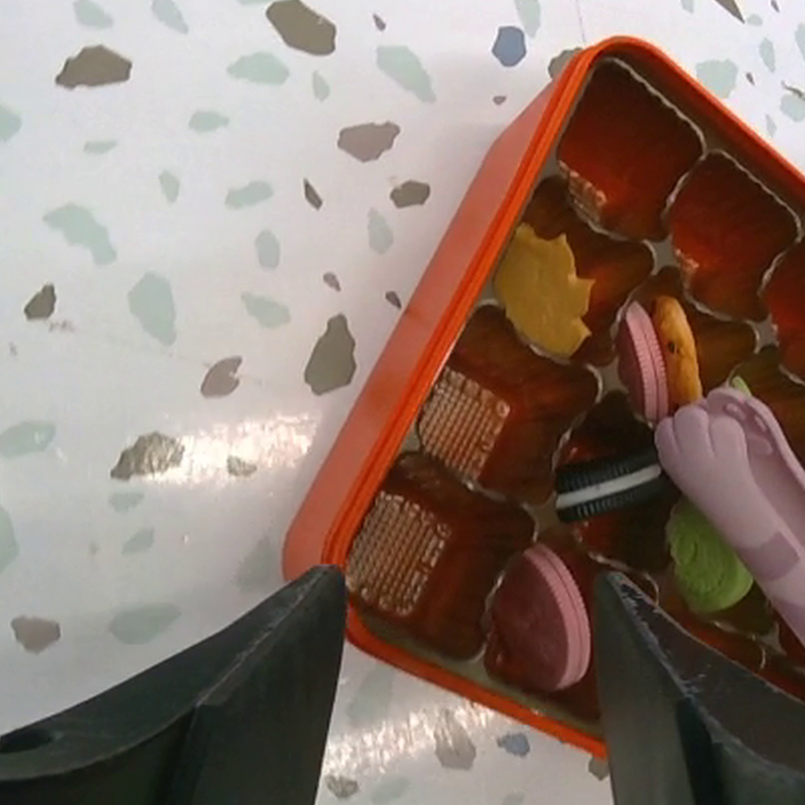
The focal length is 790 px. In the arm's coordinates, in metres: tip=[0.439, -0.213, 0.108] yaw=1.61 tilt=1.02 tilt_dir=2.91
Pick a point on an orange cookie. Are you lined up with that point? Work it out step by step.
Orange cookie: pixel (669, 316)
Spot straight below the gripper: (355, 573)
Error right in the picture ≈ 0.078 m
Error up in the picture ≈ 0.075 m
Picture right, in the arm's axes = (cos(yaw), sin(yaw)) = (cos(1.61), sin(1.61)) = (-0.039, 0.999)
Picture up, in the arm's axes = (-sin(yaw), cos(yaw)) = (-0.999, -0.039)
Move = error right × picture right + error up × picture up = 0.078 × (-0.039, 0.999) + 0.075 × (-0.999, -0.039) = (-0.078, 0.075) m
New position = tip + move = (0.439, -0.213) + (-0.078, 0.075) = (0.361, -0.138) m
Length of the move = √((-0.078)² + 0.075²) = 0.108 m
Lined up (within 0.02 m)? 0.108 ≥ 0.02, so no
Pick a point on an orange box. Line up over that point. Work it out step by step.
Orange box: pixel (625, 161)
Spot straight below the gripper: (355, 573)
Error right in the picture ≈ 0.078 m
Error up in the picture ≈ 0.132 m
Picture right, in the arm's axes = (cos(yaw), sin(yaw)) = (cos(1.61), sin(1.61)) = (-0.039, 0.999)
Picture up, in the arm's axes = (-sin(yaw), cos(yaw)) = (-0.999, -0.039)
Move = error right × picture right + error up × picture up = 0.078 × (-0.039, 0.999) + 0.132 × (-0.999, -0.039) = (-0.135, 0.073) m
New position = tip + move = (0.439, -0.213) + (-0.135, 0.073) = (0.304, -0.140) m
Length of the move = √((-0.135)² + 0.073²) = 0.153 m
Lined up already (within 0.02 m)? 0.153 ≥ 0.02, so no
